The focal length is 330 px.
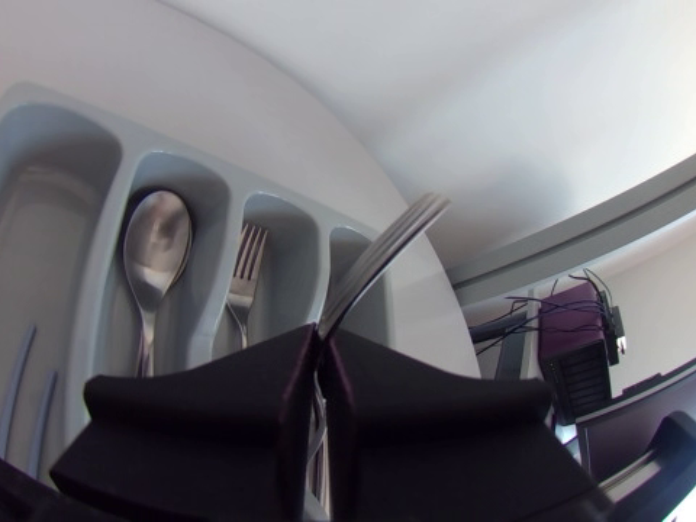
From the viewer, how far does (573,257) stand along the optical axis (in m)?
0.373

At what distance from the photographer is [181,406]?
0.038 m

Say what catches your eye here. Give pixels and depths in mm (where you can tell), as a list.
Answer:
- spoon (155, 247): 164 mm
- organizer (34, 190)
- fork (242, 276): 213 mm

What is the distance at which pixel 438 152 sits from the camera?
55.0 centimetres

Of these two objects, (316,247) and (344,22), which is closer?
(316,247)

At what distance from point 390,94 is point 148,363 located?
0.444 m

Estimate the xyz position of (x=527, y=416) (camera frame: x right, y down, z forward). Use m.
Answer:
(0.028, 0.024, 0.041)

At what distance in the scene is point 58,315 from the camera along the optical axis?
0.124 metres

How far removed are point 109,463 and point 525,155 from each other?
26.92 inches

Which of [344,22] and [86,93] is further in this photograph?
[344,22]

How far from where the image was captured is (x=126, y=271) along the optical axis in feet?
0.510

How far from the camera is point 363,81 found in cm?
40.9

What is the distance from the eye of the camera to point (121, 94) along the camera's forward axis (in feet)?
0.617

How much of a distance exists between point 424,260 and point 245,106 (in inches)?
11.60

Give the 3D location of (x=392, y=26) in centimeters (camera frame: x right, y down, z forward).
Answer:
(6.1, -28.7, 33.1)

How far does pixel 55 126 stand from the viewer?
108 millimetres

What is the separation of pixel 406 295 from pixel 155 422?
353 mm

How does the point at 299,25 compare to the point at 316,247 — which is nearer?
the point at 316,247
